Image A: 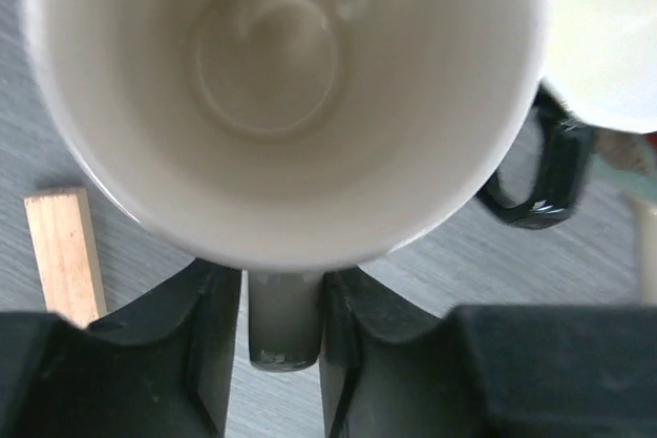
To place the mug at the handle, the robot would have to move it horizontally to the right in the image.
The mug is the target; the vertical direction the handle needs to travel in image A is up.
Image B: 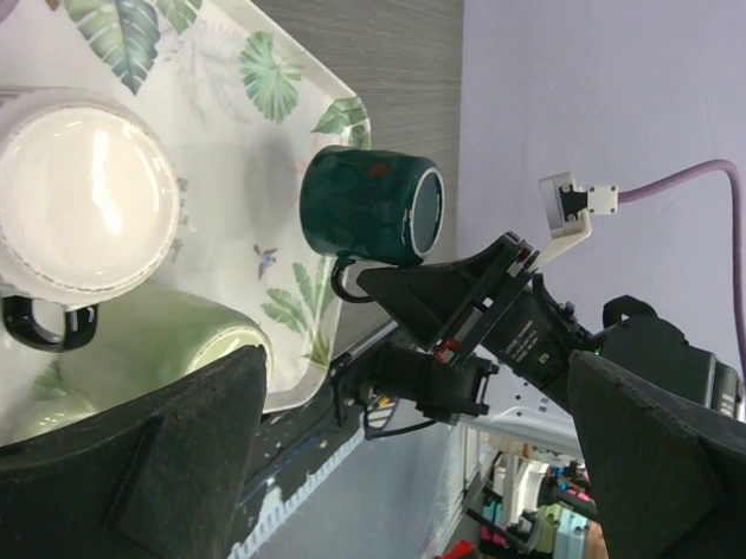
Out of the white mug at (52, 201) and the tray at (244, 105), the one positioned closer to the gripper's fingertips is the white mug.
